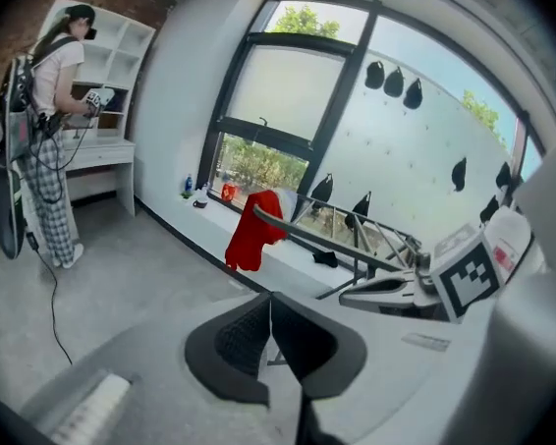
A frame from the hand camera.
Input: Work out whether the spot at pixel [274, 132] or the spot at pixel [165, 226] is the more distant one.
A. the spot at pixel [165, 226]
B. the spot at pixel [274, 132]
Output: A
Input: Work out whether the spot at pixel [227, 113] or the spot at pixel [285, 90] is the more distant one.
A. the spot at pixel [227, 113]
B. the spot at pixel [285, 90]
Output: A
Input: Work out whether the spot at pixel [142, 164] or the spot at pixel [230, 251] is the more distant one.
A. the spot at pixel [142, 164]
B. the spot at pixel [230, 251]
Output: A
